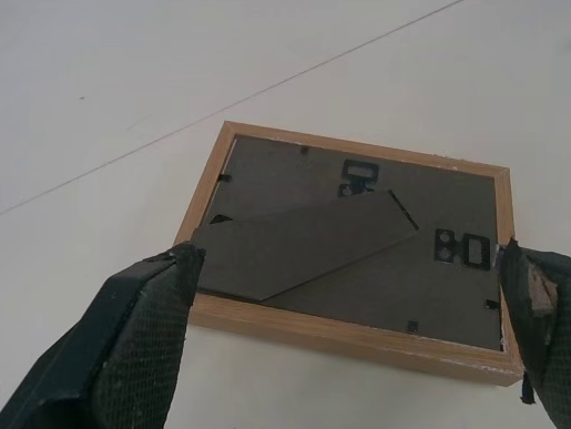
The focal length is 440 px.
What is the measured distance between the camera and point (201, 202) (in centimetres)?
22.1

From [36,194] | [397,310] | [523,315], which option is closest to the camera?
[523,315]

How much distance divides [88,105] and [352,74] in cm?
17.5

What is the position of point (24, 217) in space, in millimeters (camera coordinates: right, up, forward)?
(-143, -2, 247)

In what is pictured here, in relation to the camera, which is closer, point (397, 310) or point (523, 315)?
point (523, 315)

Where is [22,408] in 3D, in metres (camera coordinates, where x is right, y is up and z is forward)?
(-0.034, -0.025, 0.057)

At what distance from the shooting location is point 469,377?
17.8cm

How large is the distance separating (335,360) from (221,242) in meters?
0.074

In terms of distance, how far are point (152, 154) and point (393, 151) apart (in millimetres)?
141

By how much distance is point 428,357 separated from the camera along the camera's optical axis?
17.1 centimetres

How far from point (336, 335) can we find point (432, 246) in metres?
0.062

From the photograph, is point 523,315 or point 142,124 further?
point 142,124

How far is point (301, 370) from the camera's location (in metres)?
0.189

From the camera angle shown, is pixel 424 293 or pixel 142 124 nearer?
pixel 424 293

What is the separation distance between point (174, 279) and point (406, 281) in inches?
5.03

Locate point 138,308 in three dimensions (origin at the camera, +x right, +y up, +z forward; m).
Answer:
(-0.023, -0.015, 0.070)

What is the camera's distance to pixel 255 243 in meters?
0.202

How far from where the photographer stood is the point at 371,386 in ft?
0.605

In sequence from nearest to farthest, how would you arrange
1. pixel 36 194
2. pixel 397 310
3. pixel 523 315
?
pixel 523 315 < pixel 397 310 < pixel 36 194

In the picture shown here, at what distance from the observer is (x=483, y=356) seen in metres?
0.169

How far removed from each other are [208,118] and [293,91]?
5.8 centimetres

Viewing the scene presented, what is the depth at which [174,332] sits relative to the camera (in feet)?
0.288

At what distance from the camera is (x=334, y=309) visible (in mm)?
184
